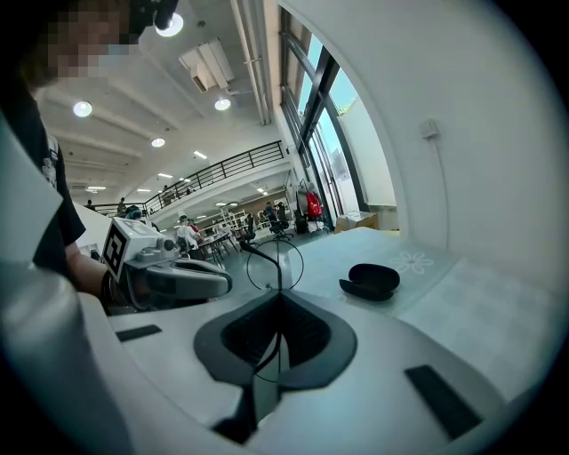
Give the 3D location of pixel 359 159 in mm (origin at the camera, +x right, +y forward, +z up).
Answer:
(1006, 1526, 862)

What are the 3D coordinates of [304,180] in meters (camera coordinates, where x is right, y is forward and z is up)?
(0.563, 3.446, 1.172)

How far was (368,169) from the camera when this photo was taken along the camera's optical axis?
1433 millimetres

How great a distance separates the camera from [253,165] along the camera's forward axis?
176.51 inches

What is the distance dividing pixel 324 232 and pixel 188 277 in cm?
342.9

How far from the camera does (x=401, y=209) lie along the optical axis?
75.5 centimetres

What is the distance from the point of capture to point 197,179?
173.19 inches

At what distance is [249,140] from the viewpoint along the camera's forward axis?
425.3 centimetres

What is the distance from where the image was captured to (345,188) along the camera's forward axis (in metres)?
2.085

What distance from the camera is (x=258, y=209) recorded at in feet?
15.552

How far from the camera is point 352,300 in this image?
333mm

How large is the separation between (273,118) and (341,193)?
4.012 metres

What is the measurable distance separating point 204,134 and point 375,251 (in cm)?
588.3

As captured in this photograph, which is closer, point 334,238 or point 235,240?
point 334,238

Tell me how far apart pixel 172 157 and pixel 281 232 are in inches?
201.41

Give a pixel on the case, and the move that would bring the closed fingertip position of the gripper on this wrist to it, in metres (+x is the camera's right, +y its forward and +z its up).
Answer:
[374,281], offset (0.288, 0.242, -0.121)

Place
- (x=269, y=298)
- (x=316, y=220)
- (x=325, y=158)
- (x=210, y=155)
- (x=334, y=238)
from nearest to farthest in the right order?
(x=269, y=298)
(x=334, y=238)
(x=325, y=158)
(x=316, y=220)
(x=210, y=155)

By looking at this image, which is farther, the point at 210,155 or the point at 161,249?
the point at 210,155
